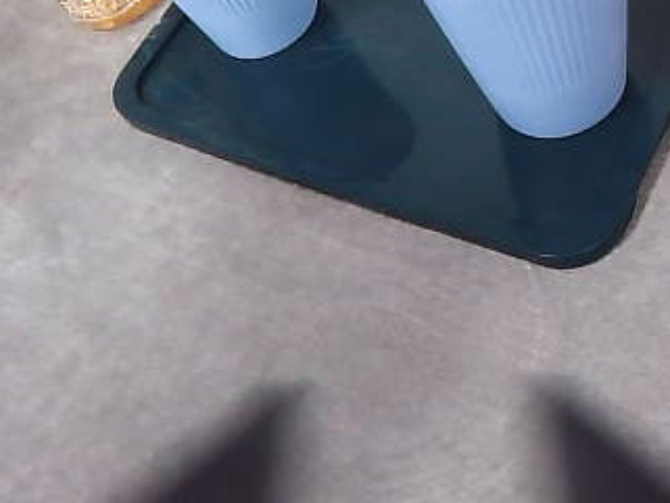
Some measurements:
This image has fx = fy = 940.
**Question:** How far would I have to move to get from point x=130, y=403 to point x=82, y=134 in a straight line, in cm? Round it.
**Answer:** 16

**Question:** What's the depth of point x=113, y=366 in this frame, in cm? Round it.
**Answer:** 41

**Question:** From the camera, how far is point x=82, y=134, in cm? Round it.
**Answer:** 48

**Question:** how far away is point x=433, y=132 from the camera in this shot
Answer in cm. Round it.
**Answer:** 40

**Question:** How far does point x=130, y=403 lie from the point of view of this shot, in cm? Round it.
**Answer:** 39

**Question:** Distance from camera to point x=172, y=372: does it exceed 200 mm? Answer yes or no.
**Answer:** yes

